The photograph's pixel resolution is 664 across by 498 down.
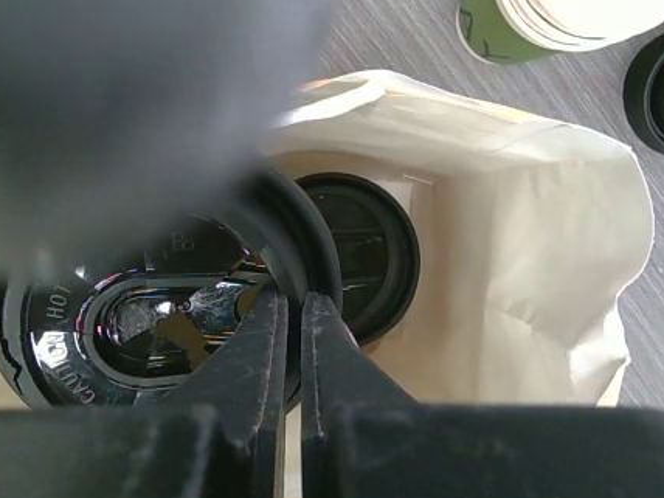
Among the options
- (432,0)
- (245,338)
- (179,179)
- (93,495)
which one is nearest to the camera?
(93,495)

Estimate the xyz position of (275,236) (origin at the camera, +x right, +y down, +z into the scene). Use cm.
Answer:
(-1.3, -0.3, 13.8)

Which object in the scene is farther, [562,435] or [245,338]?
[245,338]

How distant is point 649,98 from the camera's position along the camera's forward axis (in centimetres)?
41.0

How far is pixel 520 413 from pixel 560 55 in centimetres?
44.1

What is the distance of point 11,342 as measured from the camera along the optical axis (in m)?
0.141

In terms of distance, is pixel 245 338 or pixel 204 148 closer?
pixel 245 338

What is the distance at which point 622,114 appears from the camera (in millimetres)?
434

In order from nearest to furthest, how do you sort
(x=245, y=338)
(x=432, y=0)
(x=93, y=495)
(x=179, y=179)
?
(x=93, y=495) < (x=245, y=338) < (x=179, y=179) < (x=432, y=0)

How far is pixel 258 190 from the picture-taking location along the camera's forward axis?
0.142m

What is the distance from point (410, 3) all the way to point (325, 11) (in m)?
0.060

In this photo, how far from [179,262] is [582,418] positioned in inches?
4.60

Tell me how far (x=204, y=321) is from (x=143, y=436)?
0.373ft

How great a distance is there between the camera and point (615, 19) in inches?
11.06

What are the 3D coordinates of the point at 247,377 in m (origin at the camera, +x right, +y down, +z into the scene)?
(-0.012, 0.018, 0.085)

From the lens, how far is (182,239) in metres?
0.140

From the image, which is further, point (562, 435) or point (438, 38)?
point (438, 38)

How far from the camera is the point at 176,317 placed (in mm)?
144

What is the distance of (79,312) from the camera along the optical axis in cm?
14.0

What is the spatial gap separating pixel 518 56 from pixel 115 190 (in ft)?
0.999

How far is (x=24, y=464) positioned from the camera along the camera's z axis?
1.26 inches

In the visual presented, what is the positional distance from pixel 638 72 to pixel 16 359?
42.1cm

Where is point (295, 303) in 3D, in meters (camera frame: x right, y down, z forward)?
(-0.008, 0.012, 0.132)
